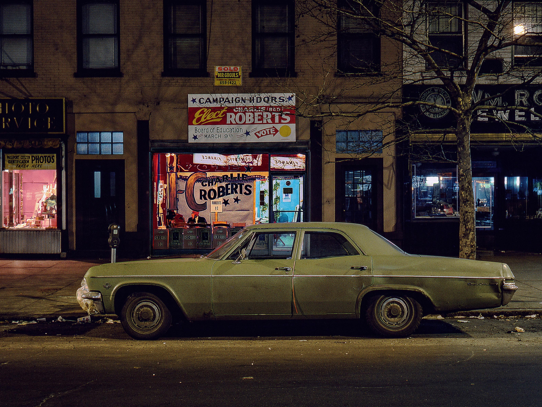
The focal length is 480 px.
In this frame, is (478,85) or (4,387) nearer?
(4,387)

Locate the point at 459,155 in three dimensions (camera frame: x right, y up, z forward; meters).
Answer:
(3.70, 0.93, 9.36)

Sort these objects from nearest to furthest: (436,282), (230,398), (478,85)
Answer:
(230,398) → (436,282) → (478,85)

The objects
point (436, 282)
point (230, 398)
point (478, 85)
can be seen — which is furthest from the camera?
point (478, 85)

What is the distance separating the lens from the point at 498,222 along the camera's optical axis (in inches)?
570

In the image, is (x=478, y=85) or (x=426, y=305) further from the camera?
(x=478, y=85)

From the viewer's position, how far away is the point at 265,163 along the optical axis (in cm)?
1417

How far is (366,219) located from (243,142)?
4.27m

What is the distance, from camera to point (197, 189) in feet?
47.0

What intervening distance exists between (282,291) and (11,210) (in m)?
11.5

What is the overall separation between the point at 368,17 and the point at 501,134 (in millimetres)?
6578

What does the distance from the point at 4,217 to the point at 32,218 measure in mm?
841

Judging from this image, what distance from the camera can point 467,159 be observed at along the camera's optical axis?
9259mm

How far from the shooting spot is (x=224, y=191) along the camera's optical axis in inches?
565

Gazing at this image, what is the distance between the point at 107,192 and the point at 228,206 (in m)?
3.59

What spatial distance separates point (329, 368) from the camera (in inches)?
200

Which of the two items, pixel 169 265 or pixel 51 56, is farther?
pixel 51 56

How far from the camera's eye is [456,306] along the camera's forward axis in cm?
618

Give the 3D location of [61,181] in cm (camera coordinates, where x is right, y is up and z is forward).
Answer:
(-613, 66, 1398)

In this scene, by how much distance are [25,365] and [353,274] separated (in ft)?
13.0

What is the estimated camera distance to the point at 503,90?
13486 mm

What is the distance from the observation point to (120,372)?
16.4ft

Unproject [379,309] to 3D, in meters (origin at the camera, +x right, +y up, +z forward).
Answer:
(1.42, -1.39, 6.25)
